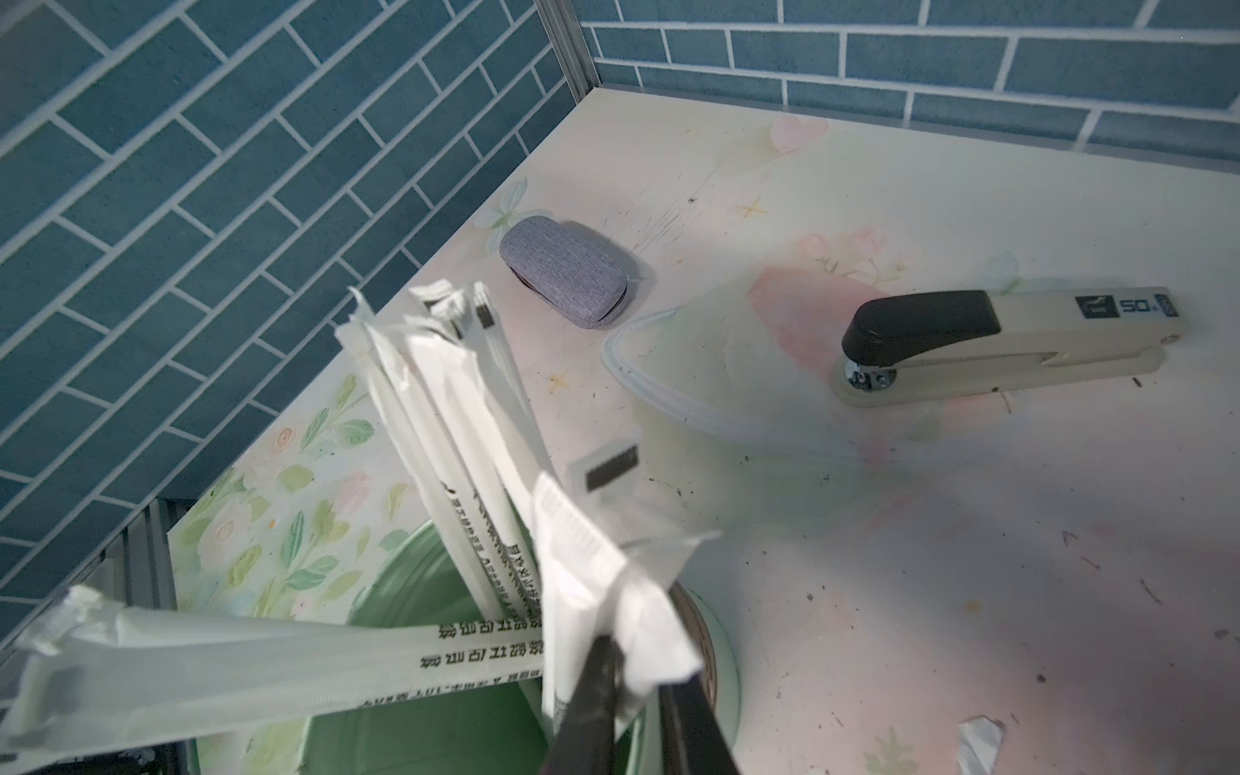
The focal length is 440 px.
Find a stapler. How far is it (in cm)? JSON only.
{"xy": [936, 345], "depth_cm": 22.4}
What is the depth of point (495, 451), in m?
0.101
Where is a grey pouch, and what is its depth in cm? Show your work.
Location: (566, 270)
Opposite edges: (543, 298), (588, 242)
Size in pixels = sqrt((588 - 543)^2 + (298 - 242)^2) = 72 px
Real size: about 6.0 cm
Distance from the camera = focal length * real size / size in pixels = 440 * 6.0 / 72 = 36.7 cm
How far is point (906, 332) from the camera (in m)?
0.223
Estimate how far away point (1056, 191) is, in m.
0.293
